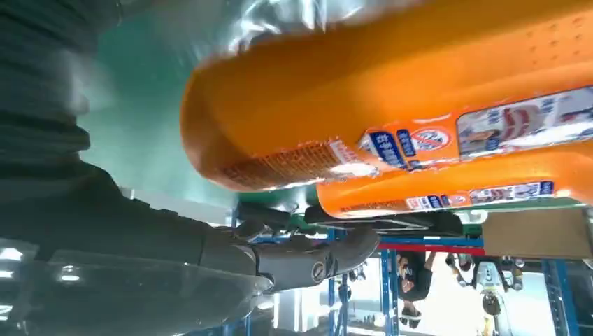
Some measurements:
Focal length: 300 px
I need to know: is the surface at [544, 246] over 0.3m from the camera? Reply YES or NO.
YES.
